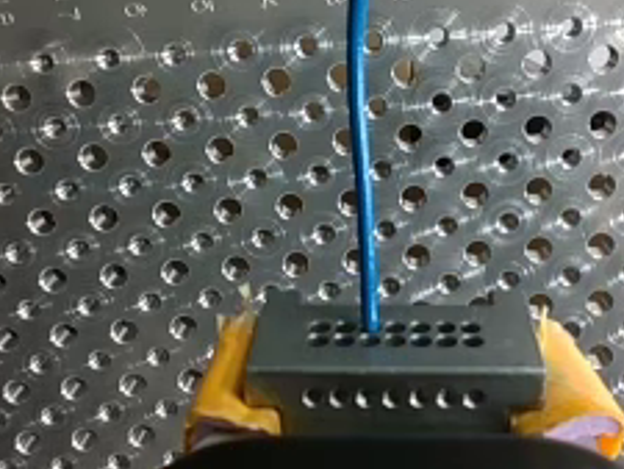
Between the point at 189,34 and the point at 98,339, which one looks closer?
the point at 189,34

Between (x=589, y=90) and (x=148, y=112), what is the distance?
0.448 feet

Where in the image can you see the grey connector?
[395,356]

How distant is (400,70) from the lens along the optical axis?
0.838ft

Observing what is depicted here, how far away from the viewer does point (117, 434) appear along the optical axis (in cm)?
30.2

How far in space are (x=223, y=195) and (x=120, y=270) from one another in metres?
0.05

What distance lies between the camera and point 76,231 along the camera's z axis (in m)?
0.28

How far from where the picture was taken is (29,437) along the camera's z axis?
0.31 m

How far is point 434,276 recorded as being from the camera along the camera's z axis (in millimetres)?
274

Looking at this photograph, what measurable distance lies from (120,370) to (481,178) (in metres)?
0.14

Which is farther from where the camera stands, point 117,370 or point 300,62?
point 117,370

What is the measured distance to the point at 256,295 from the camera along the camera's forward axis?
282 mm

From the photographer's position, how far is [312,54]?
0.26 m

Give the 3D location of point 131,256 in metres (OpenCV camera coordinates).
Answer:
(-0.059, 0.007, 0.280)

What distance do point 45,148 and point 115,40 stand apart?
4.2 centimetres

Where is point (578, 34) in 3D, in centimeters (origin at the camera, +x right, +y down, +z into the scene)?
(8.0, -6.0, 24.6)

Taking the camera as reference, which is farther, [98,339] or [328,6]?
[98,339]

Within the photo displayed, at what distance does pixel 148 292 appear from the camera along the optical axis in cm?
28.4
